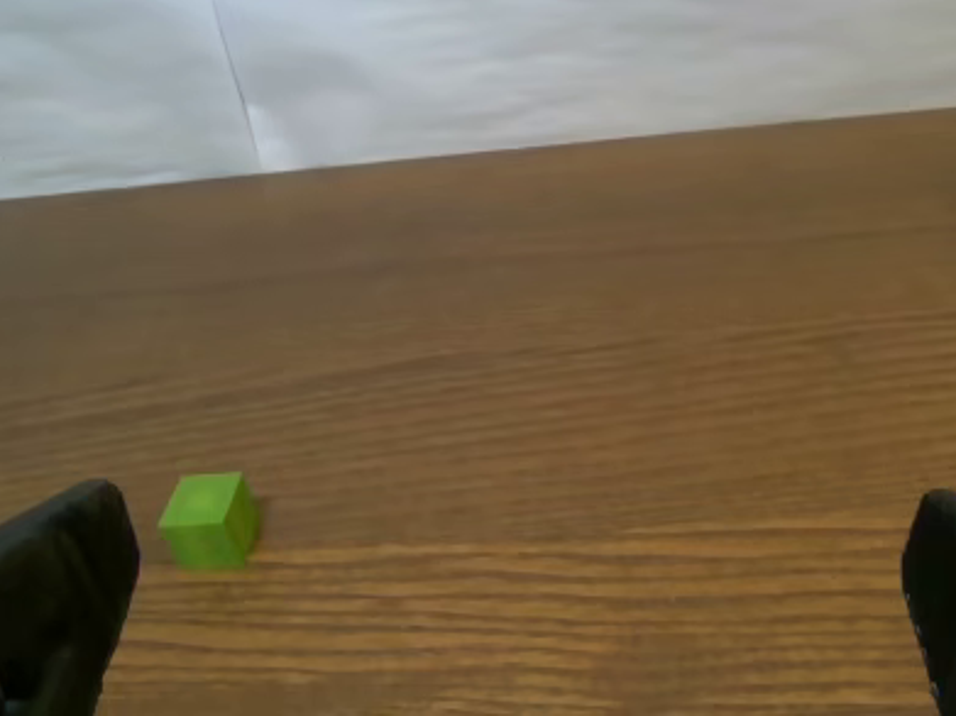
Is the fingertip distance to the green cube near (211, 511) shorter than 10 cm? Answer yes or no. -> No
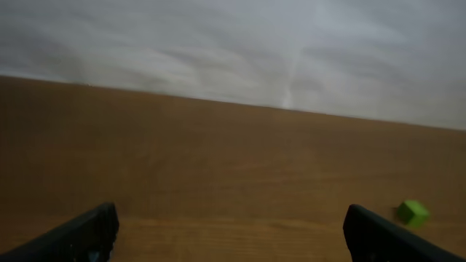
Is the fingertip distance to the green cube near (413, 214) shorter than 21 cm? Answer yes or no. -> No
